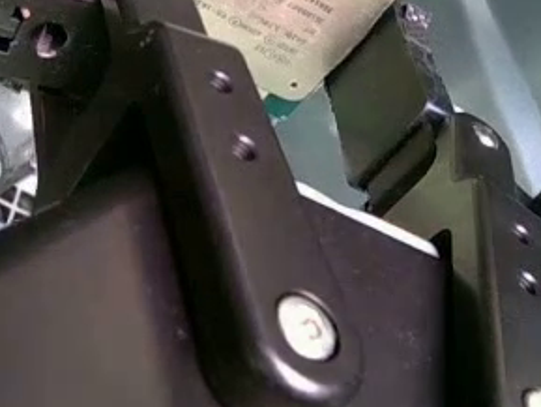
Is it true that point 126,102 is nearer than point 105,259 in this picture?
No

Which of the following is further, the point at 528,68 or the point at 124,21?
the point at 528,68

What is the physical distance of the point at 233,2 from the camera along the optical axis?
14.5cm

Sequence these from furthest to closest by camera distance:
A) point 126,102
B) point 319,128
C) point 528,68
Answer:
1. point 319,128
2. point 528,68
3. point 126,102

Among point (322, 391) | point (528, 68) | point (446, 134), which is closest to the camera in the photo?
point (322, 391)

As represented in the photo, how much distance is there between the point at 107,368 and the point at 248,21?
99 mm

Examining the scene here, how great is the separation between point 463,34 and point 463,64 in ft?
0.043

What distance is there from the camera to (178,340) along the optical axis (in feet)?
0.232

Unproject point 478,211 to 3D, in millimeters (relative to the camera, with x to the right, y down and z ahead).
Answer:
(29, 1, 106)

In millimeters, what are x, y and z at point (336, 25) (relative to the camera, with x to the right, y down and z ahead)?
(13, -37, 151)

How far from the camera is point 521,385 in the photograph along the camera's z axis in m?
0.080

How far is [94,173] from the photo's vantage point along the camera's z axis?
99 mm

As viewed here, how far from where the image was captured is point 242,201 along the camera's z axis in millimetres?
77

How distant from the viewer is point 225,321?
0.223ft

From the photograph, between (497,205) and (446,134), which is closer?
(497,205)

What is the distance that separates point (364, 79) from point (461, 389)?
82mm

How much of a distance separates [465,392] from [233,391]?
0.093 feet

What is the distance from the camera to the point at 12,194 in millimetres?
359

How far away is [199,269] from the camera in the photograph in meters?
0.073

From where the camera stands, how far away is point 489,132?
13.3 cm

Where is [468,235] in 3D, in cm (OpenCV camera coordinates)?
(2.7, 0.4, 10.3)

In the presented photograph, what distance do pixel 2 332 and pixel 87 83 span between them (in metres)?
0.061

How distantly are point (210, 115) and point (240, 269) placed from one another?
22mm
